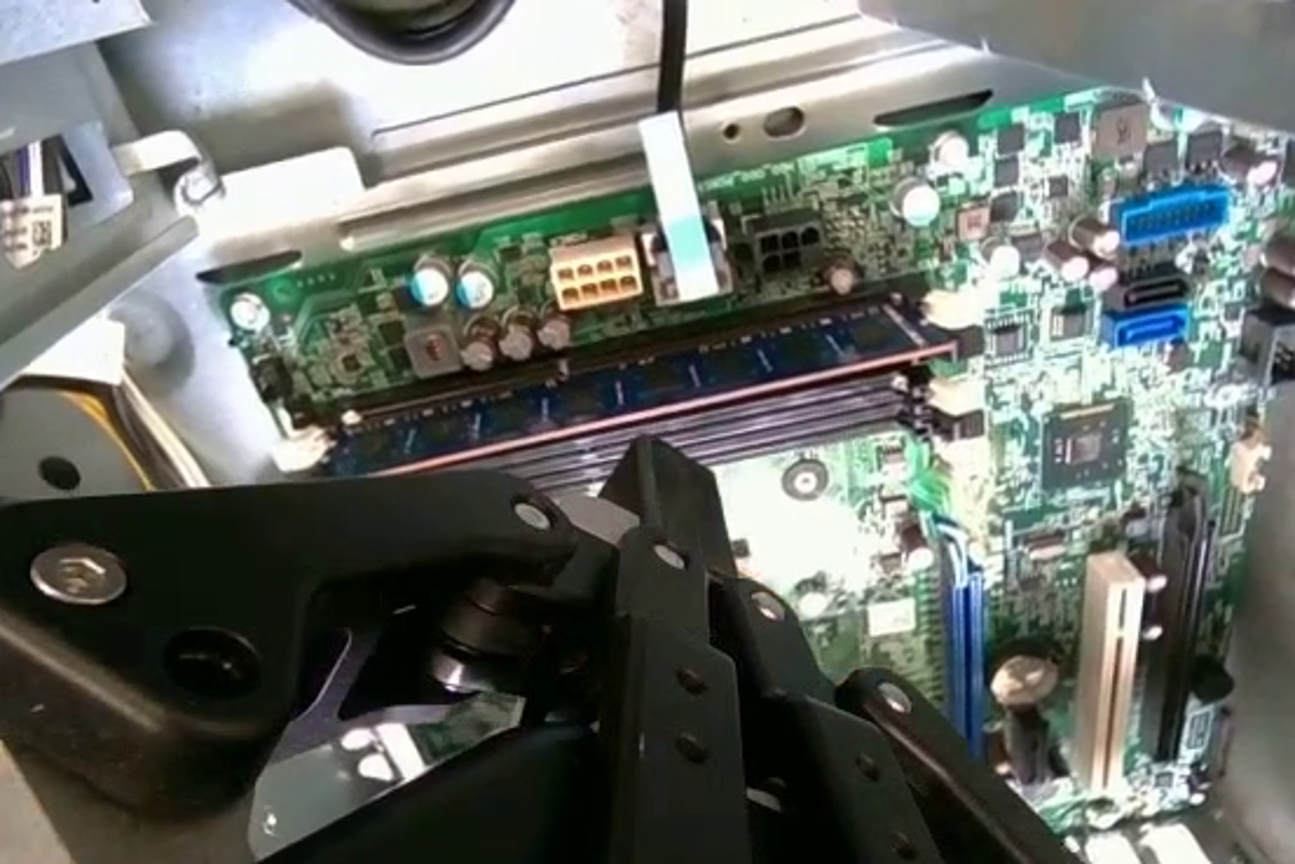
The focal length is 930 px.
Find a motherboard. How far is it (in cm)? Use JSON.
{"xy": [965, 502], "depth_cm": 24.3}
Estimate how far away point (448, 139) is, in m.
0.203
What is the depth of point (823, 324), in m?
0.201
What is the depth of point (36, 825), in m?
0.063
